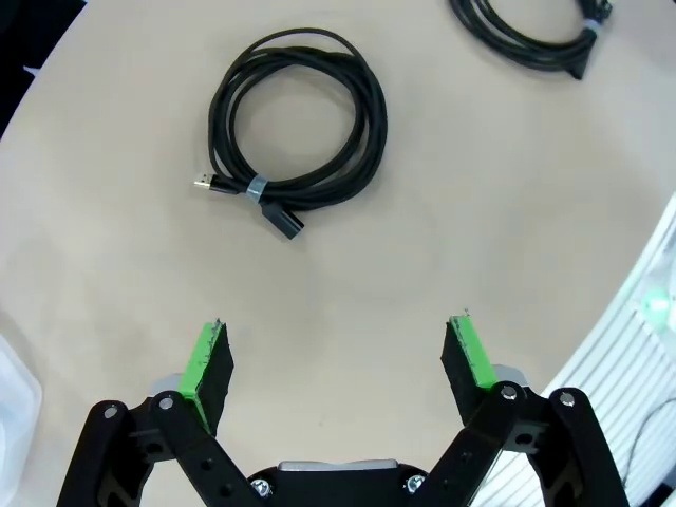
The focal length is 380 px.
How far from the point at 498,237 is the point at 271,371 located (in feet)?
0.701

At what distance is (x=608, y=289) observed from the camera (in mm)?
289

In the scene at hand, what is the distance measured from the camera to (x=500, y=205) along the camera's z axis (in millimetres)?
285

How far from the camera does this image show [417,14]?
0.889 ft

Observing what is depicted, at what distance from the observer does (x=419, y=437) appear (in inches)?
12.09

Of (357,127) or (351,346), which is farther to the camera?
(351,346)

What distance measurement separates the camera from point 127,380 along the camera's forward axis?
31.0 centimetres

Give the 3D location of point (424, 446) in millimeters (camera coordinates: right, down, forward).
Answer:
(77, 166, 308)

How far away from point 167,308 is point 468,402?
0.267 m

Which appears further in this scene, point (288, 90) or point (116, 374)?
point (116, 374)

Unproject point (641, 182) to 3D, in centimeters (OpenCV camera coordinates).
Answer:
(28.9, -7.4, 27.7)

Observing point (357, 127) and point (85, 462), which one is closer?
point (85, 462)

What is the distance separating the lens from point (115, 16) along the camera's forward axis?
27.6cm

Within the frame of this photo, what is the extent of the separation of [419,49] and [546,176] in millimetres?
148

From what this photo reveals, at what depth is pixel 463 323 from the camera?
0.435 feet

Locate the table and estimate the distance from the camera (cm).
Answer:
(370, 275), 29.4 cm

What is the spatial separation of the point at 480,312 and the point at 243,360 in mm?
198

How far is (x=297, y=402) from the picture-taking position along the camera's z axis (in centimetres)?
30.7
